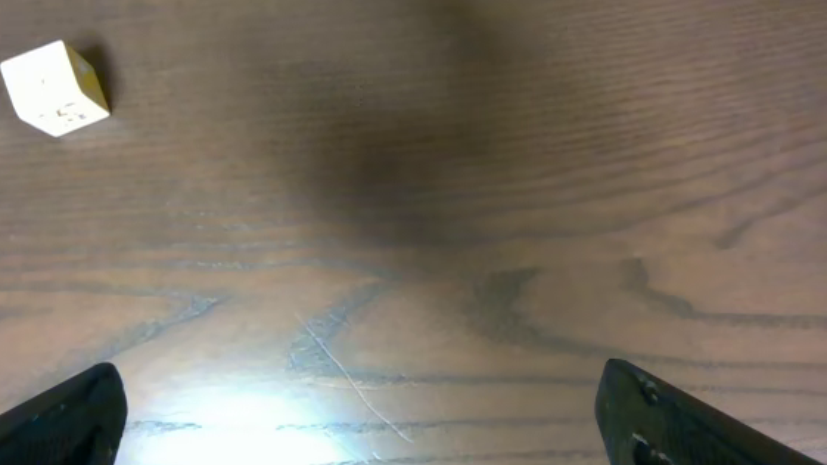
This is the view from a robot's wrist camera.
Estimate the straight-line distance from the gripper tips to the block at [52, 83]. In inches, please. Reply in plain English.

It's 8 in.

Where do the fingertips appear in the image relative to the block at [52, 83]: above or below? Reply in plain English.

The fingertips appear below the block at [52, 83] in the image.

